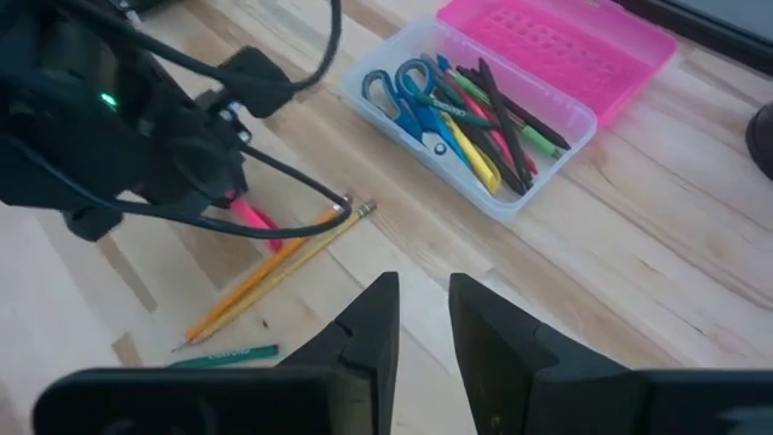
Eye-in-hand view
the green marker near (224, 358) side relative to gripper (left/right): left
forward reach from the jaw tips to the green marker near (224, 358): 0.148 metres
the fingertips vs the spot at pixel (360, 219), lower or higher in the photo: lower
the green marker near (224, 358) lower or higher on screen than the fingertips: lower
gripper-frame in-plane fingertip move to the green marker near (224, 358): 0.137 metres left; 0.150 metres down
